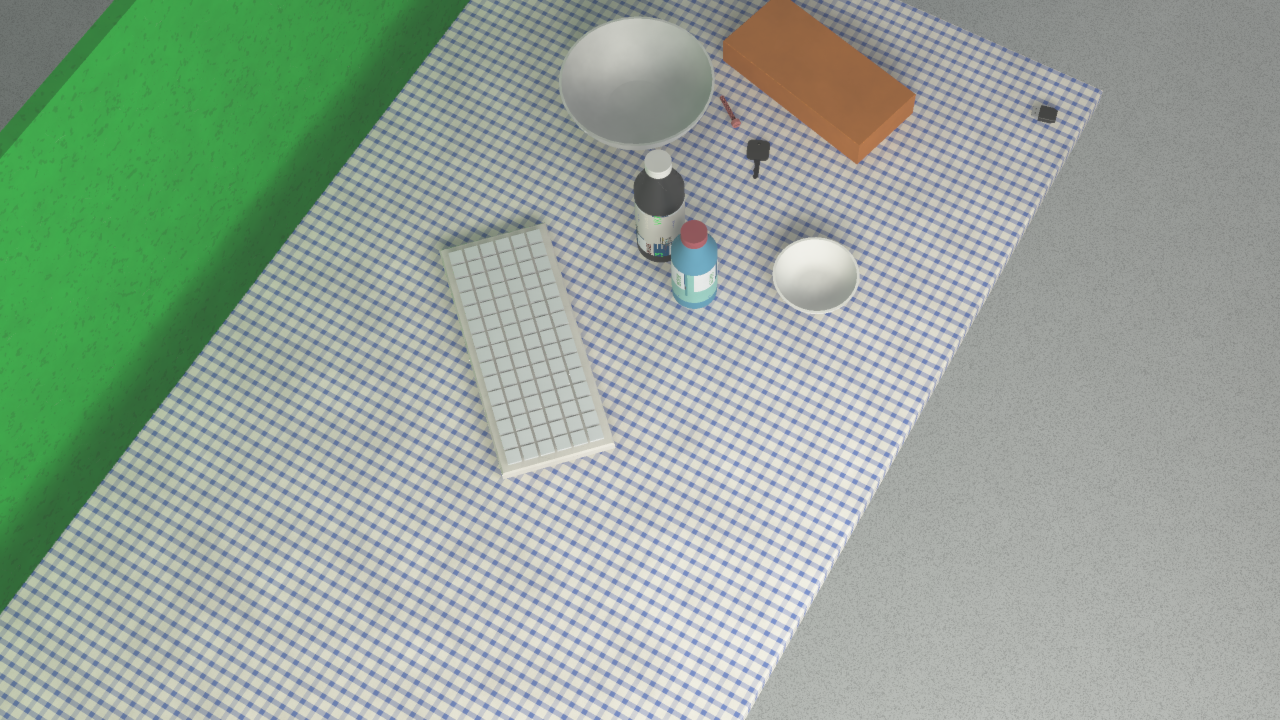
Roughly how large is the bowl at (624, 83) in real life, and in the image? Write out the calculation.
Actual size: about 18.7 cm
Edges: (559, 83), (713, 83)
Size in the image = 713 - 559 = 154 px
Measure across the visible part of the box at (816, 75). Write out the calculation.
Actual size: about 23.0 cm
Edges: (746, 21), (890, 132)
Size in the image = sqrt((890 - 746)^2 + (132 - 21)^2) = 182 px
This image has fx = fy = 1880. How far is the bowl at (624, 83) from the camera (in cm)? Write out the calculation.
Distance = focal length * actual size / size in the image = 1880 * 18.7 / 154 = 228.3 cm
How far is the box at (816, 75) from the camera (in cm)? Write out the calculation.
Distance = focal length * actual size / size in the image = 1880 * 23.0 / 182 = 237.6 cm
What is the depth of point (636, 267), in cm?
221.1
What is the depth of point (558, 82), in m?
2.331
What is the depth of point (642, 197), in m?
2.102
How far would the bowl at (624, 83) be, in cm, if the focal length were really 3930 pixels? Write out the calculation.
Distance = focal length * actual size / size in the image = 3930 * 18.7 / 154 = 477.2 cm
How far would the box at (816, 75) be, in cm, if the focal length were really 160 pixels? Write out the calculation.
Distance = focal length * actual size / size in the image = 160 * 23.0 / 182 = 20.2 cm
